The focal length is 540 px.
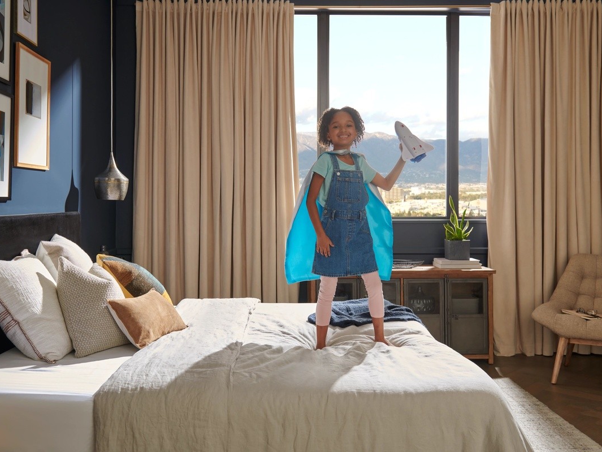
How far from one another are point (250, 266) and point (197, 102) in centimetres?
127

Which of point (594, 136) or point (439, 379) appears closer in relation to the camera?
point (439, 379)

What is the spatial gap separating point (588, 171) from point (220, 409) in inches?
136

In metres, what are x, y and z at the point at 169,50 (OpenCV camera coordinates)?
(-0.95, -1.28, 3.94)

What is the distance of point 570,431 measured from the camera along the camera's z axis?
8.55ft

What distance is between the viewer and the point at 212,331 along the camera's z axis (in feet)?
7.71

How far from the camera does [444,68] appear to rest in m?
4.32

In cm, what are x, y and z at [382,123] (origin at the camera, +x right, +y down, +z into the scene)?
(65, -82, 435)

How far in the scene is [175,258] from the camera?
3.97 m

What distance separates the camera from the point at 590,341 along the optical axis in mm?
3329

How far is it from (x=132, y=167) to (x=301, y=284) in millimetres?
1561

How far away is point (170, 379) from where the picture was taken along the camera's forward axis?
69.1 inches

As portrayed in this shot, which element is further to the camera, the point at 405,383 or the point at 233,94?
the point at 233,94

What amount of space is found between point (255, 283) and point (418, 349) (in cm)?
200

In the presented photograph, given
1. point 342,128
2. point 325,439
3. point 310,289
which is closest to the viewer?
point 325,439

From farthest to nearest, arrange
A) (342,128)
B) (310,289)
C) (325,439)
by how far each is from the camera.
(310,289) → (342,128) → (325,439)

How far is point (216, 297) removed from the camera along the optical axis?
3992 millimetres

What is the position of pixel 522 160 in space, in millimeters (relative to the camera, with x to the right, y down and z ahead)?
(1644, -488, 4032)

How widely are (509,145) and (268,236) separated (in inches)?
74.9

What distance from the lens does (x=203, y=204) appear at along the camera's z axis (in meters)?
3.97

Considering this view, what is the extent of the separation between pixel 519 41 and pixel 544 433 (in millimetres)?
2797

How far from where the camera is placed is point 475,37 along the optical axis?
14.1 feet

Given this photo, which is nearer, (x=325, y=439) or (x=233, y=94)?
(x=325, y=439)
